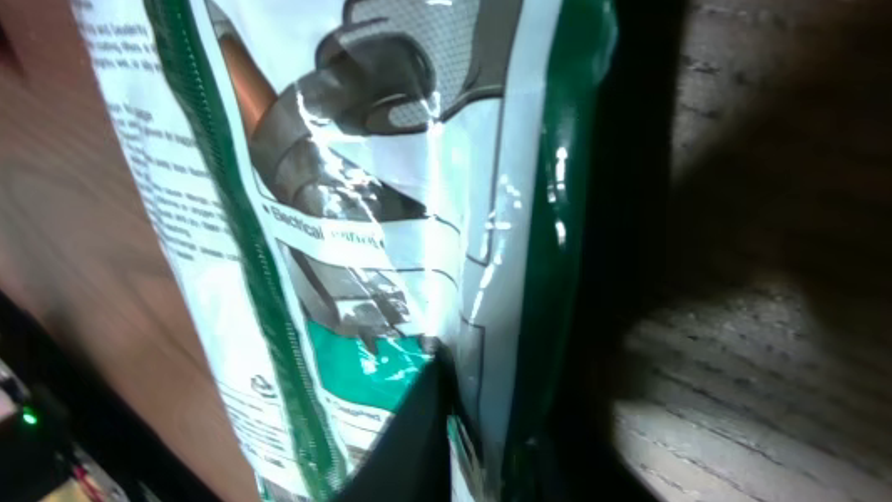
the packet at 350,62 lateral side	left
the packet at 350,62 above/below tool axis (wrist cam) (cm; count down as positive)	-5.8
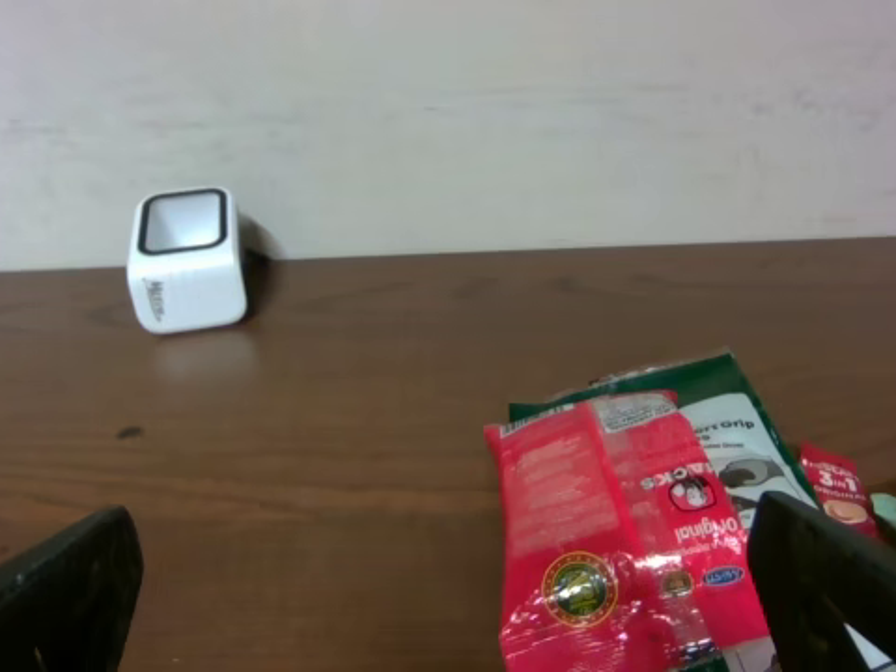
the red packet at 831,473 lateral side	right
